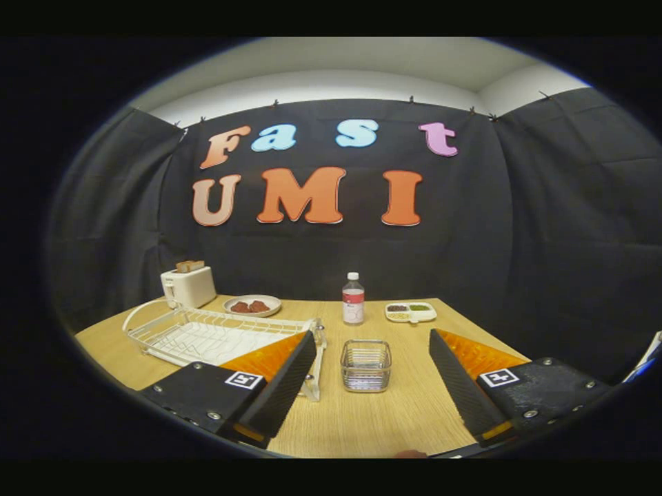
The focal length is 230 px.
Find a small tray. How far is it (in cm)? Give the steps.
Position in the image: (401, 315)
Opposite edges: (385, 312), (436, 312)
Span in pixels = 436 - 385 = 51 px
Physical span ≈ 15.3 cm
Depth = focal length × physical span / span in pixels = 230 × 15.3 / 51 = 69.0 cm
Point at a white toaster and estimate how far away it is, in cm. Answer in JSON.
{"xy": [189, 288], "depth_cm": 57.1}
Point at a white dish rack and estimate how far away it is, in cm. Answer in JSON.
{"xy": [192, 335], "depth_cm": 43.0}
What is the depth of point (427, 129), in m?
0.786
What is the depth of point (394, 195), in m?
0.809
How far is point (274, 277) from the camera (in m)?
0.834
